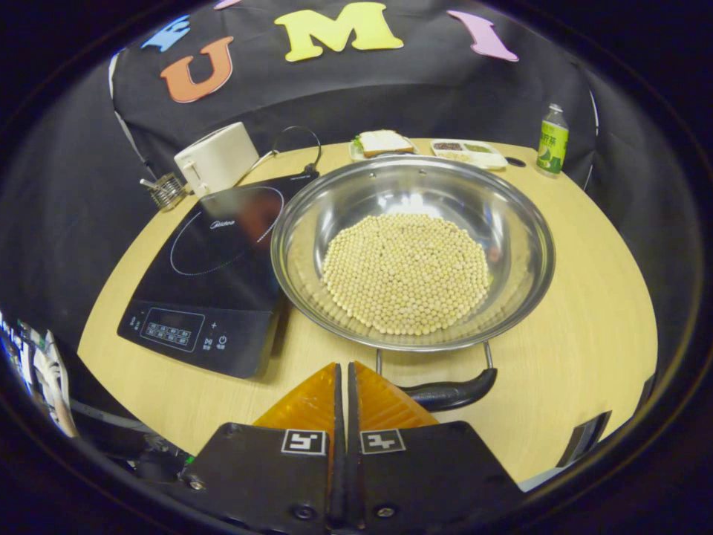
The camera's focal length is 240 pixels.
| camera-to-pot at (413, 253) distance (centimeters) | 26 |
| camera-to-induction cooktop at (213, 274) distance (centimeters) | 24 |
| camera-to-point at (417, 252) distance (centimeters) | 26 |
| camera-to-point at (474, 217) distance (centimeters) | 26 |
